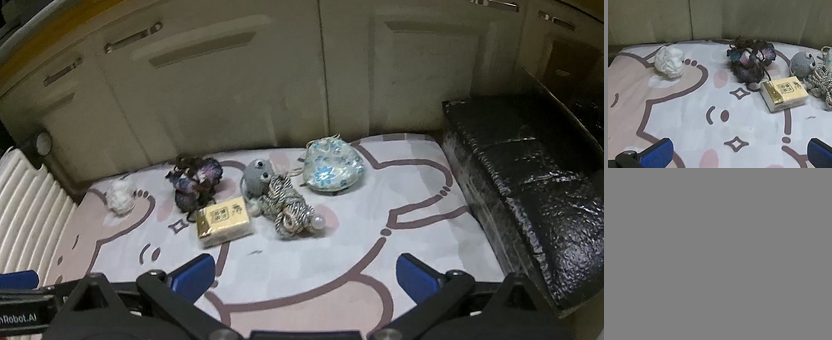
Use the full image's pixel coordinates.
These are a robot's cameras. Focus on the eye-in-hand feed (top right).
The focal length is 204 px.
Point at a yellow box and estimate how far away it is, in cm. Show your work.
Location: (784, 93)
Edge pixels: (762, 98), (805, 86)
Apparent size = sqrt((805 - 762)^2 + (98 - 86)^2) = 45 px
Actual size ≈ 8.0 cm
Depth = focal length * actual size / apparent size = 204 * 8.0 / 45 = 36.3 cm
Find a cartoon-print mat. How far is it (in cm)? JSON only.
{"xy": [692, 112], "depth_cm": 33.2}
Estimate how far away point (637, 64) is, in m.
0.395
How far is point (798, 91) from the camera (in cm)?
34.5
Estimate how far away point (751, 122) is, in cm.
32.8
